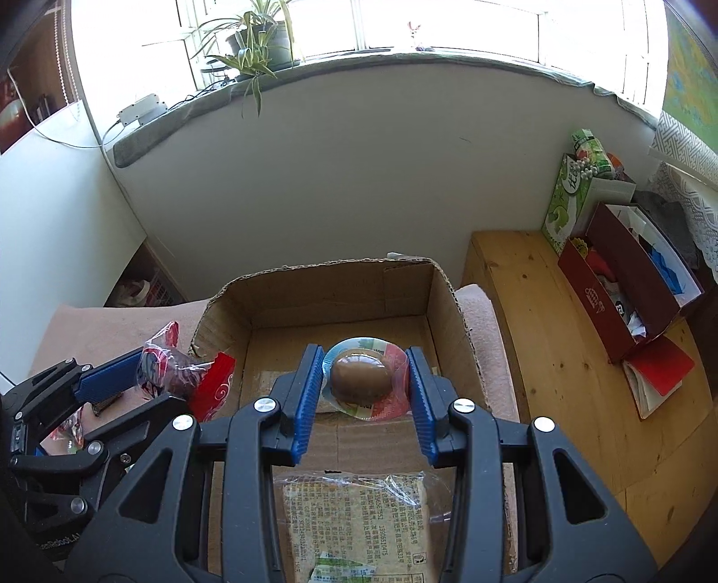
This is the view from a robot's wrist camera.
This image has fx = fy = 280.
I want to know how far the point at (479, 368) is from the camera.
[a] 20.1 centimeters
[b] 12.9 centimeters
b
distance the point at (543, 231) and the point at (352, 171)
[a] 30.6 centimeters
[b] 53.6 centimeters
b
Tell me the distance from the viewpoint to the point at (543, 231).
[a] 7.1 centimeters
[b] 30.6 centimeters
[c] 14.8 centimeters
[d] 63.3 centimeters
d
